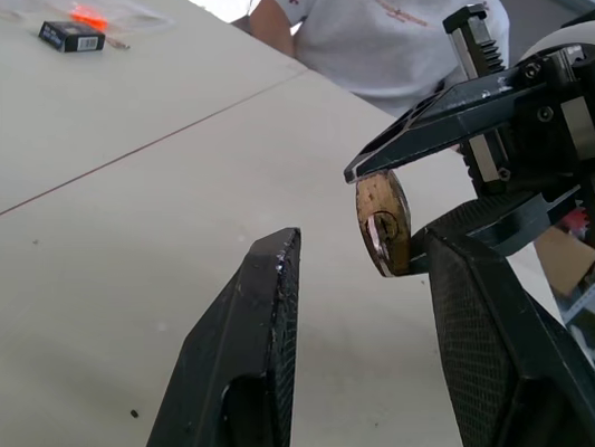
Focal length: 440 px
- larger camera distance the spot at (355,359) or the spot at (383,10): The spot at (383,10).
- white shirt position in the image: (377,6)
